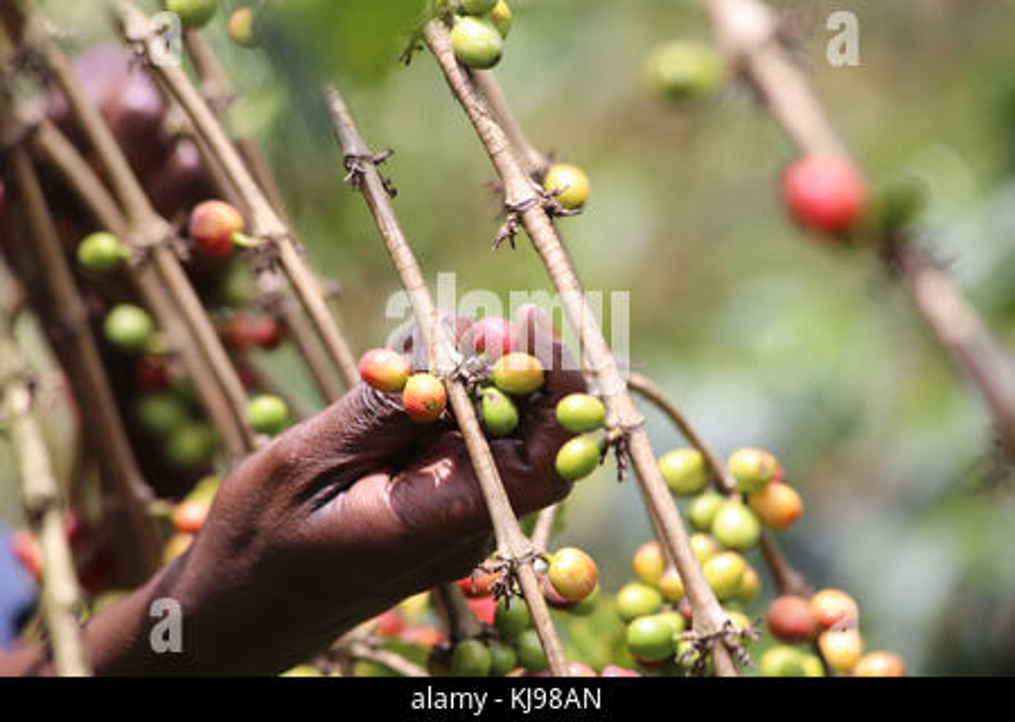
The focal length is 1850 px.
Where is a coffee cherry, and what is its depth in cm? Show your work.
Pixel: (824, 192)
Opposite edges: (786, 170), (862, 213)
Span in the image = √((862 - 786)² + (213 - 170)²) = 87 px
Real span ≈ 1.5 cm
Depth = focal length · real span / span in the image = 1850 · 1.5 / 87 = 31.9 cm
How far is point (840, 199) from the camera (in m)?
0.317
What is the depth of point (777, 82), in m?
0.314
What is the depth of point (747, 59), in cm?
31.8
